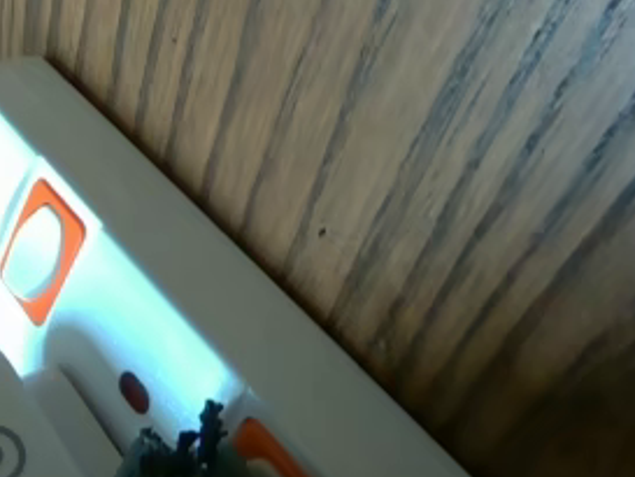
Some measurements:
How far does the camera sit from the surface at <624, 278>? Give it in inches. Tell me briefly. Answer: It's 3.2 in away.
How far does the surface at <112, 454> lie from the point of view of this shot? Give it in inches. Tell me briefly. Answer: Looks like 4.3 in.
Please tell me the depth of the surface at <196, 178> as seen from the camera. Give it in inches. Tell me briefly. Answer: Somewhere near 4.9 in.
From this vantage point, how far off is the surface at <245, 431>? Give it in inches. Tell me briefly. Answer: About 3.9 in from the camera.
Checking: how far is the surface at <224, 233> from my camera right now? Give it in inches. Tell me briefly. Answer: I'd say 4.8 in.
Determine whether the surface at <498, 12> is positioned at a distance of less than 5.4 in from the camera. Yes or no? Answer: yes
What is the distance between the camera and the surface at <519, 326>? Give it in inches. Tell me briefly. Answer: 3.6 in, roughly.
